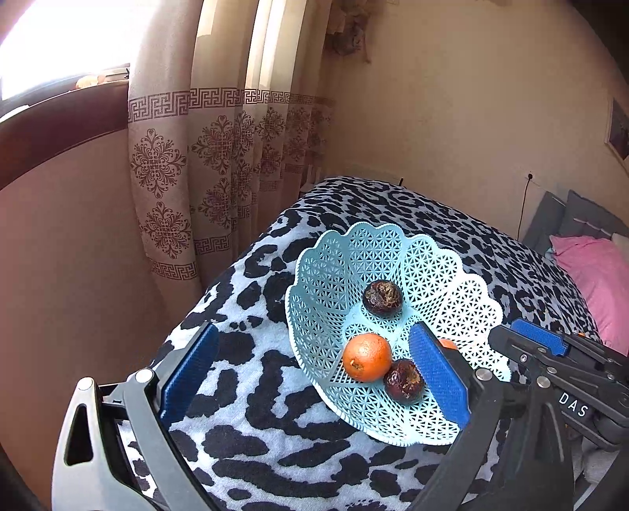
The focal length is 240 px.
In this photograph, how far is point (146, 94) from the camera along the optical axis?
0.29 metres

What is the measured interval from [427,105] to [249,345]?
5.410 ft

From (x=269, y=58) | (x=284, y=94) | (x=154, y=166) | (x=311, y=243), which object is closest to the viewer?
(x=311, y=243)

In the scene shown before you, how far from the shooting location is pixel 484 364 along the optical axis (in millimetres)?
168

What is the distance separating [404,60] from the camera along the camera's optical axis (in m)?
1.07

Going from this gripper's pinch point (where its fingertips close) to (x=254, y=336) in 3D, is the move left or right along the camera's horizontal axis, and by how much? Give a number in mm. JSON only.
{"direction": "left", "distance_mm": 47}

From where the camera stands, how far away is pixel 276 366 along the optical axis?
0.17m

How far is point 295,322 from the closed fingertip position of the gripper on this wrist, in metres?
0.04

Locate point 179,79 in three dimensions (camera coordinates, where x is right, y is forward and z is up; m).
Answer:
(-0.242, 0.302, 0.326)

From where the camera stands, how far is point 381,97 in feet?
4.14

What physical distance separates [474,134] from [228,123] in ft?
4.97

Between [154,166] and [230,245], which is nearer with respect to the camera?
[154,166]

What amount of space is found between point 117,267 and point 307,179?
128.1 centimetres

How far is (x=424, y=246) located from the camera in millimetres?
253

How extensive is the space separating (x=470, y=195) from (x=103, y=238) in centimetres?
188.0

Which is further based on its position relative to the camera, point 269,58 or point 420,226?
point 269,58

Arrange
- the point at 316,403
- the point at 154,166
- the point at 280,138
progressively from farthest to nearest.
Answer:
the point at 280,138, the point at 154,166, the point at 316,403

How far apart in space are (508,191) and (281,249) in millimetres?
1777

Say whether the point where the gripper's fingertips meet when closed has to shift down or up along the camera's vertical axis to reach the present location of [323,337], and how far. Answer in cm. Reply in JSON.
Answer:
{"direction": "down", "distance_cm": 3.1}

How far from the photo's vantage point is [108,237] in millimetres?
397

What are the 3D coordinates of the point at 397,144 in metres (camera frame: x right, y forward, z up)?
(0.562, 1.403, 0.746)

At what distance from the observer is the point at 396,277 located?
0.26m

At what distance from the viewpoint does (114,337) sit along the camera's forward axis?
1.489ft

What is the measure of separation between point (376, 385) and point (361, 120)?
1601 mm

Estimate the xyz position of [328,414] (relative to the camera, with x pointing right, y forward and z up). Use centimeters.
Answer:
(1.2, 14.9, -11.4)

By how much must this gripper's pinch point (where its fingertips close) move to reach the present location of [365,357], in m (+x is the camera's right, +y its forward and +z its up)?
(0.038, 0.030, -0.036)

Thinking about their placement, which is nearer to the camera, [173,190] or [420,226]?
[420,226]
